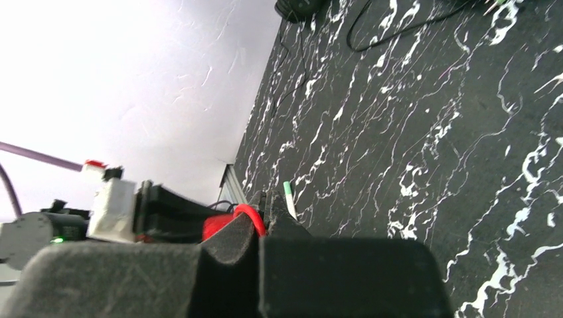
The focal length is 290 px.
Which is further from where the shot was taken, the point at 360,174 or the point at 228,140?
the point at 228,140

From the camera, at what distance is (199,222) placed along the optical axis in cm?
35.8

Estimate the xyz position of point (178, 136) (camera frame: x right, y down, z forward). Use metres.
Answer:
(-0.303, -0.074, 0.846)

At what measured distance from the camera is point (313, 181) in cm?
53.9

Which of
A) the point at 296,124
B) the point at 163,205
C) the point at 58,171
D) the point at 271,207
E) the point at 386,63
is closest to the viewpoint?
the point at 271,207

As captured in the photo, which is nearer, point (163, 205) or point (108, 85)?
point (163, 205)

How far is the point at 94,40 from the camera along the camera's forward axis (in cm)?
65.5

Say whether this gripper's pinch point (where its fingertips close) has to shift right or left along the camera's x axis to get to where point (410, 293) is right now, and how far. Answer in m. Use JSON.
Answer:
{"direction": "right", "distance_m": 0.021}

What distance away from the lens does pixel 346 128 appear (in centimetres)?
47.9

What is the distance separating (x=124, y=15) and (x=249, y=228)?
75.2 centimetres

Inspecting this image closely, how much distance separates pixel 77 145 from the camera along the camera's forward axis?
0.755 meters

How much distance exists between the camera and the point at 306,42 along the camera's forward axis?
63.0 centimetres

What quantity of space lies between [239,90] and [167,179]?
36.1 cm

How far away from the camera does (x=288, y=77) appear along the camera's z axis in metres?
0.682

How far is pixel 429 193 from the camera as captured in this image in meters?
0.336

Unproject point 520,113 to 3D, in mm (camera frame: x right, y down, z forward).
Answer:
(224, -46, 268)

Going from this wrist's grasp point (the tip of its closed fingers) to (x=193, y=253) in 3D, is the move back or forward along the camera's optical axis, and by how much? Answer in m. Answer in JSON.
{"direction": "back", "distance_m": 0.110}

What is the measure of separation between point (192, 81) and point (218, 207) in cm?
42.7

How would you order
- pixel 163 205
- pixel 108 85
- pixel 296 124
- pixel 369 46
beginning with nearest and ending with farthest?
pixel 163 205
pixel 369 46
pixel 296 124
pixel 108 85

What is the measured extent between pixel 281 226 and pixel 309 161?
47.3 centimetres

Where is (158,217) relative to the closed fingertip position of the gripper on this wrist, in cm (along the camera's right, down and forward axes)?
(-12.8, 4.4, 16.7)

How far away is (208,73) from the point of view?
2.574 feet

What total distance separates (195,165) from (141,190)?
590 mm

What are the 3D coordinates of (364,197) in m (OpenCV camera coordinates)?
(0.122, 0.053, 0.423)

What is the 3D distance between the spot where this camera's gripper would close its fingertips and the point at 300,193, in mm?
427

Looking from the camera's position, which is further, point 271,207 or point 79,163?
point 79,163

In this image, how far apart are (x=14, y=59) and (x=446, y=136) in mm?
848
